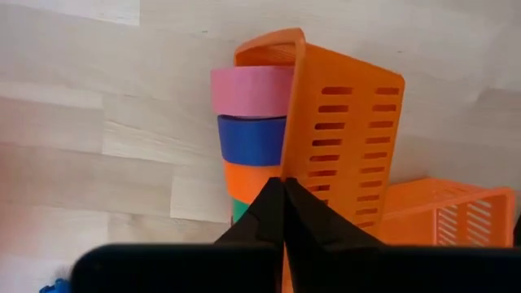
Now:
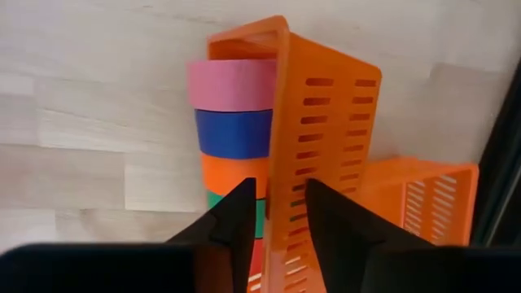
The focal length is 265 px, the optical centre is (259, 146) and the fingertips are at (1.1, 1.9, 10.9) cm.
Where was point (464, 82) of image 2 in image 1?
[514, 107]
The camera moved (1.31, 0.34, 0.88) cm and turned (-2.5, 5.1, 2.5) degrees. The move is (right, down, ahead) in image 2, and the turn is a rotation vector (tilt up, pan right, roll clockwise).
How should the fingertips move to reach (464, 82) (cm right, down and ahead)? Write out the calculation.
In image 1: (514, 107)
Lens distortion: small
Without the rotation = (514, 107) rotated by (2.5, -5.1, -2.5) degrees = (472, 89)
Parallax in x = 472 - 464 = 8 px, too small to triangulate
Estimated depth ~ 21.8 cm
Right of the camera ~ 17.1 cm
Down from the camera ~ -5.3 cm
Offset = (right, down, depth) - fingertips = (17.1, -5.3, 21.8) - (1.1, 1.9, 10.9) = (16.0, -7.2, 10.9) cm
Between the fingers? no
